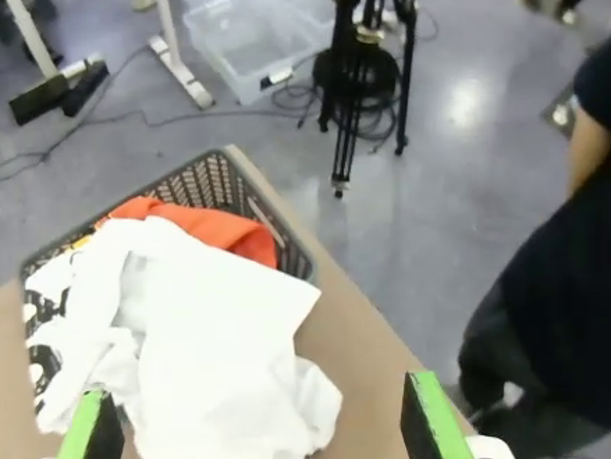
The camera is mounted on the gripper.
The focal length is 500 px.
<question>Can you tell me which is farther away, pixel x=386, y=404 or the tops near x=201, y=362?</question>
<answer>Pixel x=386, y=404 sits farther back.</answer>
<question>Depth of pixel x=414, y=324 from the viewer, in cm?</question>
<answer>Pixel x=414, y=324 sits about 153.1 centimetres away.</answer>
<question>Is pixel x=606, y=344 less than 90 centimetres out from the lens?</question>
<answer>Yes</answer>
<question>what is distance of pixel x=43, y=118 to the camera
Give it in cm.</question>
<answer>The camera is 192.3 centimetres from pixel x=43, y=118.</answer>
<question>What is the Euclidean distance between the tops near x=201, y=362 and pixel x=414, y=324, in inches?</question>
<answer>Best guess: 46.7 inches.</answer>
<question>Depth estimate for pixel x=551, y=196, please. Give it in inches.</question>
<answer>69.8 inches from the camera.</answer>
